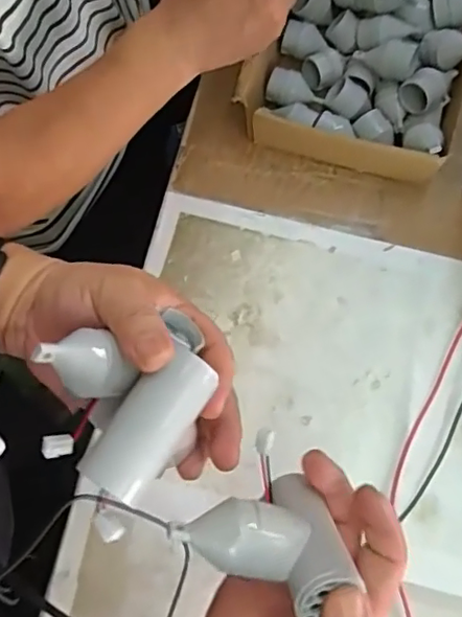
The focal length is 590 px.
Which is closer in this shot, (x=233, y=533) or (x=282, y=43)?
(x=233, y=533)

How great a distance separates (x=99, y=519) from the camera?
11.25 inches

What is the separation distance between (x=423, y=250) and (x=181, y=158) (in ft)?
0.82

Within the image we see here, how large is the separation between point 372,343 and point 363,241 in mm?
98

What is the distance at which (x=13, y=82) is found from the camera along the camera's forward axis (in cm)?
51.6

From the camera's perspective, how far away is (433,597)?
512 millimetres

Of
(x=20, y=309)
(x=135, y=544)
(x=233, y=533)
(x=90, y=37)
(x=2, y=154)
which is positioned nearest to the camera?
(x=233, y=533)

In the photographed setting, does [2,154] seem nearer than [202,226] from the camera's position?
Yes

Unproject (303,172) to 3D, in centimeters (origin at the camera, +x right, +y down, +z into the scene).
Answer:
(7.1, -13.4, 57.1)

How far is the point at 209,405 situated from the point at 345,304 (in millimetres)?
276

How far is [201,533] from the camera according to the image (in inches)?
11.20

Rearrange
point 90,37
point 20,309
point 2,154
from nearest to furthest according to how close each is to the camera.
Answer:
point 20,309 < point 2,154 < point 90,37

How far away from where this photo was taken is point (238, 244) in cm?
56.3

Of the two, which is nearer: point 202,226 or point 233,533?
point 233,533

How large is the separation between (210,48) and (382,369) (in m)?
0.31

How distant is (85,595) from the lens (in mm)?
514

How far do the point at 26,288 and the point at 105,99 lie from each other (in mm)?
191

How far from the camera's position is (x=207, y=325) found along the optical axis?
1.124 ft

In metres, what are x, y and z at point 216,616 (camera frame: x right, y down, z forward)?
(-0.008, 0.169, 0.332)

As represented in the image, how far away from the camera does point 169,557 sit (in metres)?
0.52

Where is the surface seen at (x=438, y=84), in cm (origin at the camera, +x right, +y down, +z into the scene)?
(18.6, -20.1, 51.9)

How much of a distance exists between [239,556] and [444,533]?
0.31 m

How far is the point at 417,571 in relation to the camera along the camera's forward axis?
1.690 feet
